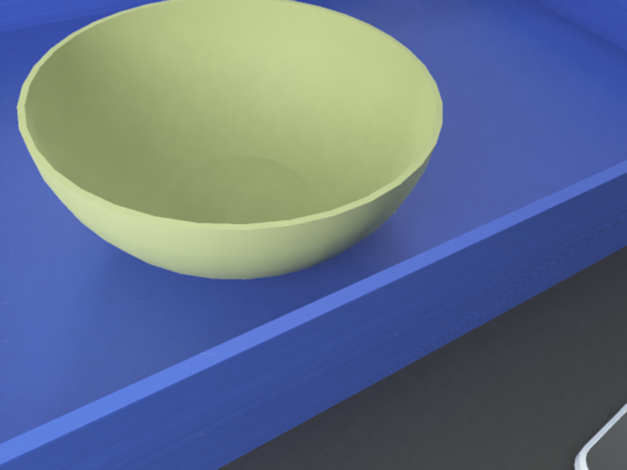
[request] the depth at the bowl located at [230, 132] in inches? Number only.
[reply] 14.6
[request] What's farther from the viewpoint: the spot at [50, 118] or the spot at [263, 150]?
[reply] spot at [263, 150]
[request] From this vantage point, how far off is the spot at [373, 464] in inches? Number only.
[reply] 9.4
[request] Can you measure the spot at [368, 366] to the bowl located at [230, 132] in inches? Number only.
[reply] 7.4
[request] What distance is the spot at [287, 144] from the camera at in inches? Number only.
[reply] 14.5
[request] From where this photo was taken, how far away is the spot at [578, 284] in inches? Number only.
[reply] 12.4
